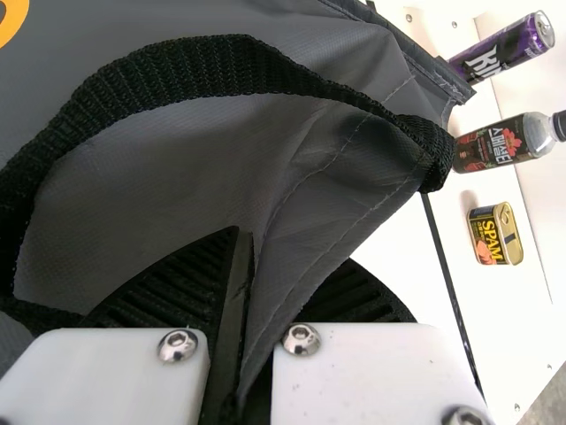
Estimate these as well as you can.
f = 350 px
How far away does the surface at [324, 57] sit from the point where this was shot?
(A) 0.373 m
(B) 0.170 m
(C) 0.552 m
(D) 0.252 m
D
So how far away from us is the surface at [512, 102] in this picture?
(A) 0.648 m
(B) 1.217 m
A
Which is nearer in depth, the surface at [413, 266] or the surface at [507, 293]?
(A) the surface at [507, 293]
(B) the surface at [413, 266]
B
